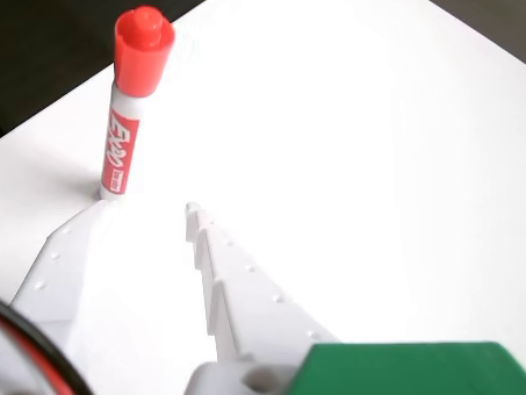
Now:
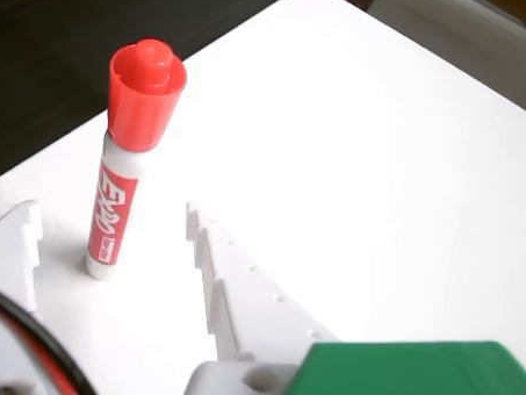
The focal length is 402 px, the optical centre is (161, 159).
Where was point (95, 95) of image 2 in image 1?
[104, 47]
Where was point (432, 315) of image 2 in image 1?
[400, 239]
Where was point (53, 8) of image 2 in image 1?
out of view
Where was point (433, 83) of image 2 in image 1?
[426, 31]
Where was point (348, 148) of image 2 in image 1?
[338, 94]
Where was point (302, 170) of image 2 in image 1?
[293, 115]
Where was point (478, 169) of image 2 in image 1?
[460, 112]
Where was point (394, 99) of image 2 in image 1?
[386, 47]
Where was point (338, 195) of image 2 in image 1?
[324, 137]
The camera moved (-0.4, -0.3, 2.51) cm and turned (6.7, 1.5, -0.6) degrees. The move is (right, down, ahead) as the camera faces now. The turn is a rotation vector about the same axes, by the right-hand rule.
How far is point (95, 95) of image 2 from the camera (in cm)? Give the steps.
Match in image 1: (104, 47)
Lens distortion: small
Without the rotation = (104, 47) rotated by (-6.7, -1.5, 0.6) degrees = (96, 95)
Parallax in x = 96 − 95 = 1 px, too small to triangulate
Depth ≈ 102.7 cm
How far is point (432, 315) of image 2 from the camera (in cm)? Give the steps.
Match in image 1: (400, 239)
Lens distortion: small
Without the rotation = (400, 239) rotated by (-6.7, -1.5, 0.6) degrees = (392, 290)
Parallax in x = 392 − 432 = -40 px
Pixels from centre = 392 − 161 = 231 px
Depth = (focal length × move right − pixels from centre × move ahead) ÷ parallax = (402 × (-0.4) − 231 × 2.51) ÷ (-40) = (-160.8 − 579.81) ÷ (-40) = -740.61 ÷ (-40) = 18.5 cm
